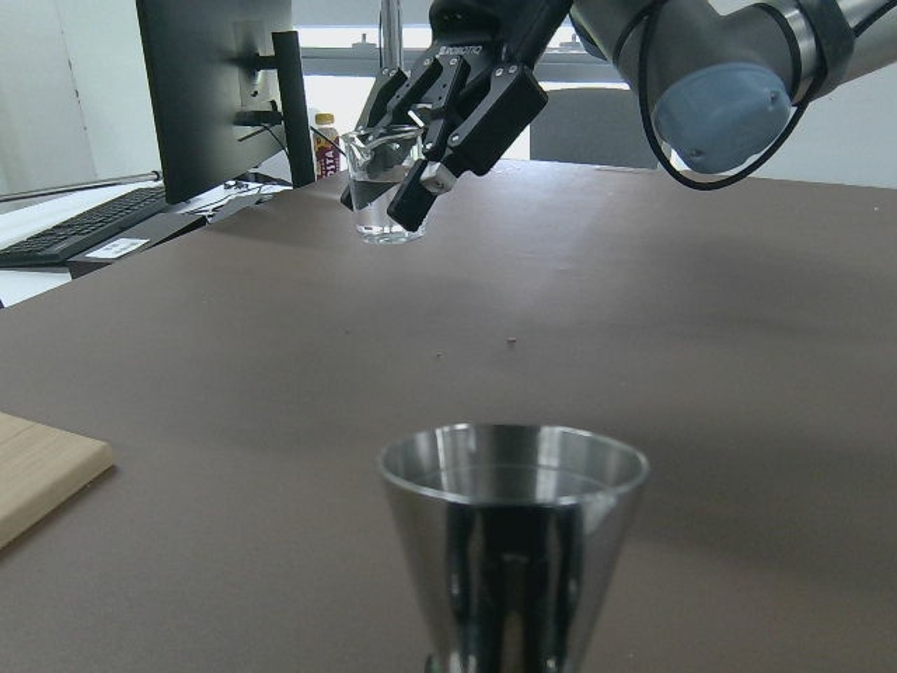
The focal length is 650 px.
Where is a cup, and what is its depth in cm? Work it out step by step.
Position in the image: (381, 154)
Edges: (382, 128), (385, 243)
Size in the image = √((385 − 382)² + (243 − 128)²) = 115 px
Real size ≈ 6.5 cm
Depth = focal length × real size ÷ size in the image = 650 × 6.5 ÷ 115 = 36.7 cm
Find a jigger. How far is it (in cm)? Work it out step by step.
Position in the image: (512, 515)
Edges: (404, 548), (618, 548)
Size in the image = 618 − 404 = 214 px
Real size ≈ 4.2 cm
Depth = focal length × real size ÷ size in the image = 650 × 4.2 ÷ 214 = 12.8 cm
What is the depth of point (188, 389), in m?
0.505
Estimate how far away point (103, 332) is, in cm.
59.4
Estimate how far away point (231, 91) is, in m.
0.985
